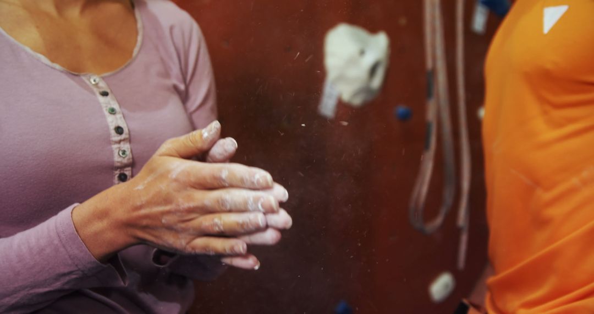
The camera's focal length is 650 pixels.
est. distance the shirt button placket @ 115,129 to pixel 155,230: 130 millimetres.
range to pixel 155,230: 691 millimetres.
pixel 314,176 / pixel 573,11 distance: 387 millimetres.
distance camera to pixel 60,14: 746 millimetres.
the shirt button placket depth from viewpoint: 737 millimetres.
